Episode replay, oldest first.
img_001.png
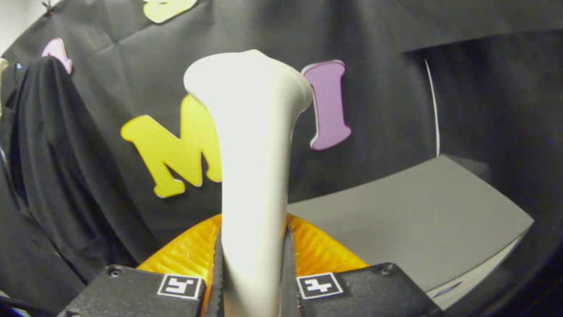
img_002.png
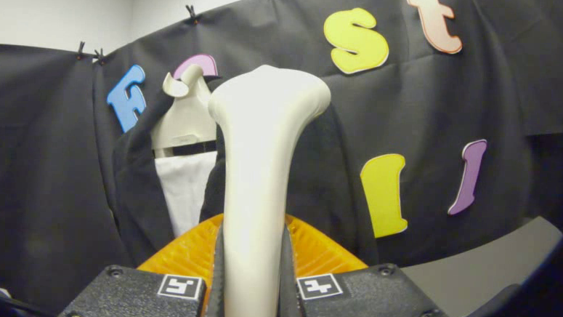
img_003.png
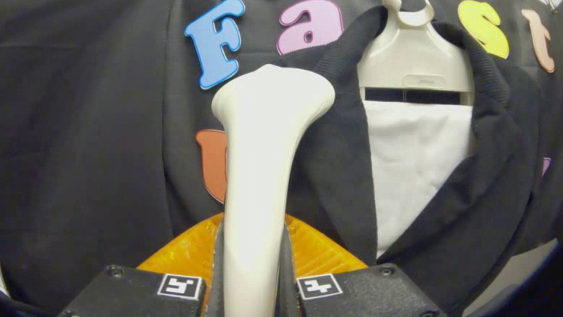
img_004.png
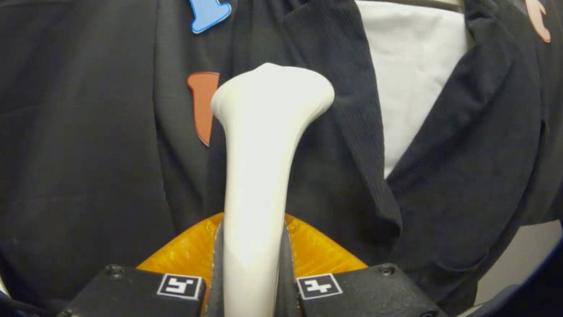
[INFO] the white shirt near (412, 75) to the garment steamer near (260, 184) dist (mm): 170
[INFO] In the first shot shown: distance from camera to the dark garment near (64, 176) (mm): 226
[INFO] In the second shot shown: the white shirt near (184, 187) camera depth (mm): 302
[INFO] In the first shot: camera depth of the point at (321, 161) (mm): 705
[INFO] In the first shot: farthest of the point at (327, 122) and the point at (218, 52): point at (327, 122)
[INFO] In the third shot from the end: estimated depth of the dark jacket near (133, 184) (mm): 299
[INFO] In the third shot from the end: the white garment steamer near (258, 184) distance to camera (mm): 118
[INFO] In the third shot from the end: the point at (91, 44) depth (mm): 856
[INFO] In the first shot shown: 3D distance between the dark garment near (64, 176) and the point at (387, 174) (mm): 816
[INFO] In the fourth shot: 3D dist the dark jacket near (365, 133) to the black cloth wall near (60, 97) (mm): 729
